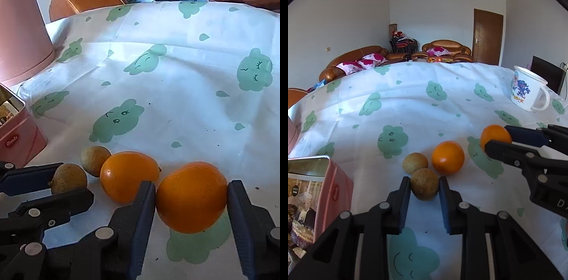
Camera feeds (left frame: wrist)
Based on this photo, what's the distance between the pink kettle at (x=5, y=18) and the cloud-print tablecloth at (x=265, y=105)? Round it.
about 41 cm
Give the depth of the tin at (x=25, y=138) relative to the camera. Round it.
about 22 cm
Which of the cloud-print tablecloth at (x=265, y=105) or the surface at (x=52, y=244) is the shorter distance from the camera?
the surface at (x=52, y=244)
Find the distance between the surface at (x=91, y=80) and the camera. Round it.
about 32 cm
